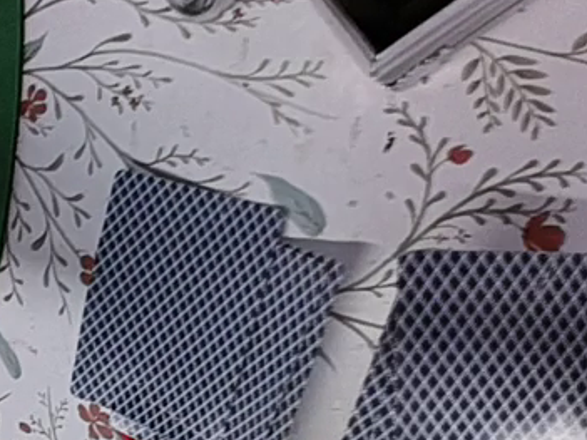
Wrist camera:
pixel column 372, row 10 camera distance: 125mm
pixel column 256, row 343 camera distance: 172mm
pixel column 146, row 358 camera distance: 186mm
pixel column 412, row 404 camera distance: 136mm
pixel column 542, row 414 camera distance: 125mm
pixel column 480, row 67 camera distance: 149mm
